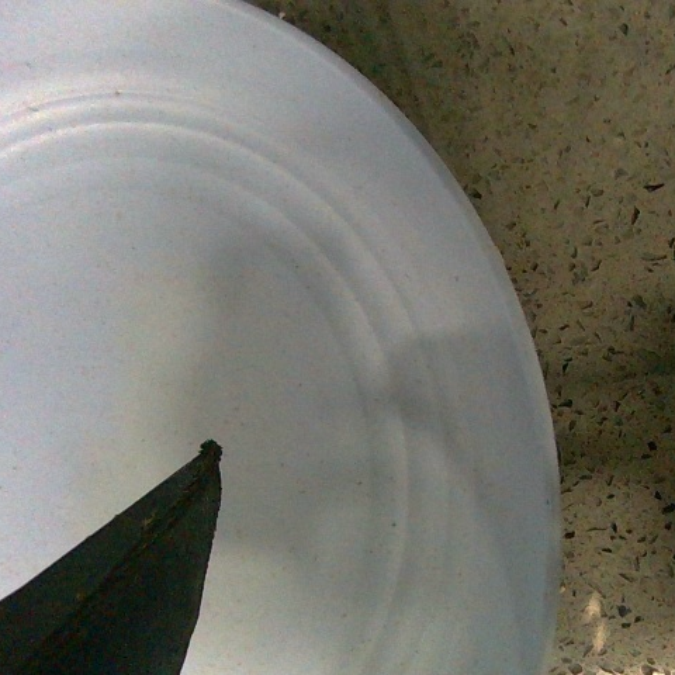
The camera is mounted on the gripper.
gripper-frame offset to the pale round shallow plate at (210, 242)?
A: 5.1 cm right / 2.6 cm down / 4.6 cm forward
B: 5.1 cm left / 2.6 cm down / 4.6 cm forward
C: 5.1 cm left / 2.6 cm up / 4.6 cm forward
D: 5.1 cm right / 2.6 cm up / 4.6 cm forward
C
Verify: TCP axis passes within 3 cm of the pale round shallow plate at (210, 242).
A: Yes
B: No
B
